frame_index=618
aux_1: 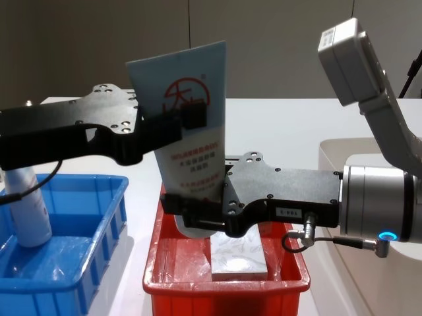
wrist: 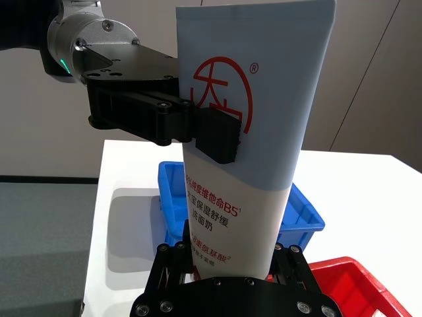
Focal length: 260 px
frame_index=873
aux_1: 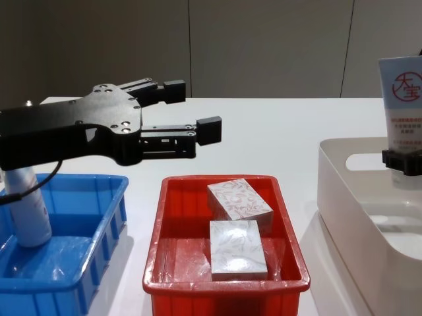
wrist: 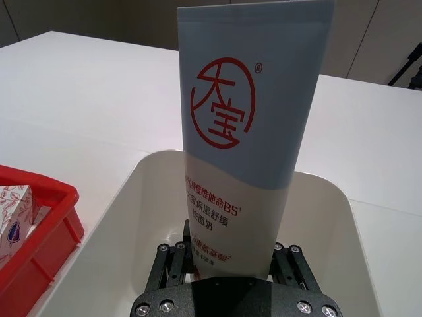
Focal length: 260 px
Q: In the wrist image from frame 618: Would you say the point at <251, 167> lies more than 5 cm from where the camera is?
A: yep
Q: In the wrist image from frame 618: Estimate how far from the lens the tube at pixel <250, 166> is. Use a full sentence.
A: In camera coordinates, the tube at pixel <250, 166> has a depth of 10.2 cm.
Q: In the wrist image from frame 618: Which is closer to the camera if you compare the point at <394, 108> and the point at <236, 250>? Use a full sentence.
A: Of the point at <394, 108> and the point at <236, 250>, the one in front from the camera's view is the point at <236, 250>.
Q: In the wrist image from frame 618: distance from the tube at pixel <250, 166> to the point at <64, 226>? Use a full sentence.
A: As the crow flies, the tube at pixel <250, 166> to the point at <64, 226> is 133.2 cm.
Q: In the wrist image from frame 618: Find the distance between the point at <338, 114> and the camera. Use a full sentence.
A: From the lens, the point at <338, 114> is about 159.5 cm away.
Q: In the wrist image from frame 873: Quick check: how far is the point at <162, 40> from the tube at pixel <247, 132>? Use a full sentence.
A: In the real scene, the point at <162, 40> and the tube at pixel <247, 132> are separated by 242.8 cm, point to point.
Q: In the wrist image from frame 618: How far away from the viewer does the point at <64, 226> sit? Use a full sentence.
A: The image puts the point at <64, 226> at a depth of 119.6 cm.
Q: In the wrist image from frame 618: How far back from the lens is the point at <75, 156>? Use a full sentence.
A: The point at <75, 156> lies at roughly 139.6 cm from the camera.
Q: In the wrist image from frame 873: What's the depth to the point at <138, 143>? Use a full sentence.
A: The point at <138, 143> lies at roughly 45.6 cm from the camera.
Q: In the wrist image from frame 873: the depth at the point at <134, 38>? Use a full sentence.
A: By my estimate, the point at <134, 38> is 231.8 cm from the camera.
